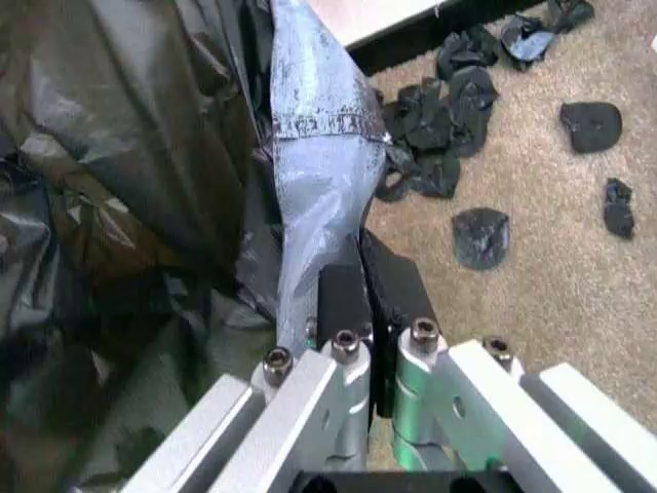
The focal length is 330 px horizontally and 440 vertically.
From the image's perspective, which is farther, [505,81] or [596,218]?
[505,81]

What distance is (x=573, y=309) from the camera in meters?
0.338

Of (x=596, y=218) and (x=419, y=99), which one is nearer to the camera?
(x=596, y=218)

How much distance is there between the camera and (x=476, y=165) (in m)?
0.432

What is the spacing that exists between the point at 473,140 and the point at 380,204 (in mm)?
139

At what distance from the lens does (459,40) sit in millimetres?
497

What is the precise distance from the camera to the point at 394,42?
1.699ft

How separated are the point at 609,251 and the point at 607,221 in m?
0.027

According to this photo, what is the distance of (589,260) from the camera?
1.139 ft

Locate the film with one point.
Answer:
[320, 174]

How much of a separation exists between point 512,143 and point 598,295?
169 millimetres

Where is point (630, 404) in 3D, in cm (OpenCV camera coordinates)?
(27.1, 10.4, 29.1)

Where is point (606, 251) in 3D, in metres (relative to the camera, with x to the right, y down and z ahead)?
(0.295, 0.003, 0.344)

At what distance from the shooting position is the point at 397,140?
1.583ft

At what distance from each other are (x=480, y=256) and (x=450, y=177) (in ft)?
0.301

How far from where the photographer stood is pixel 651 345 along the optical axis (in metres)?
0.302

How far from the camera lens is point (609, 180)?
0.361 metres
